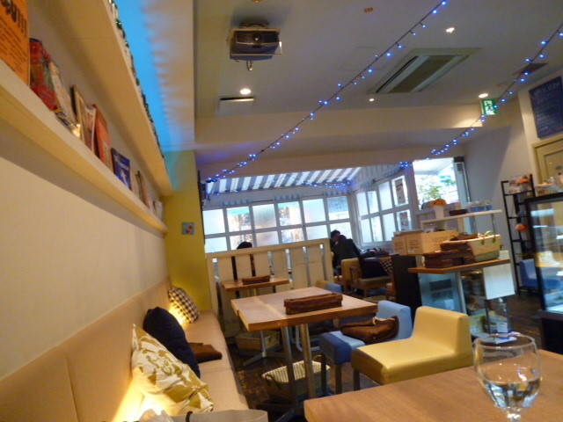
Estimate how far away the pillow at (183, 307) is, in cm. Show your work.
Edge pixels: (169, 288), (194, 321)
True size ~ 39.7 cm
Apparent size = sqrt((194 - 169)**2 + (321 - 288)**2) = 41 px
Focal length ~ 410 px
Depth = focal length * true size / apparent size = 410 * 39.7 / 41 = 397.0 cm
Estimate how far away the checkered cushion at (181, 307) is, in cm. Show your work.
Edge pixels: (169, 289), (195, 321)
True size ~ 39.4 cm
Apparent size = sqrt((195 - 169)**2 + (321 - 289)**2) = 41 px
Depth = focal length * true size / apparent size = 410 * 39.4 / 41 = 394.0 cm
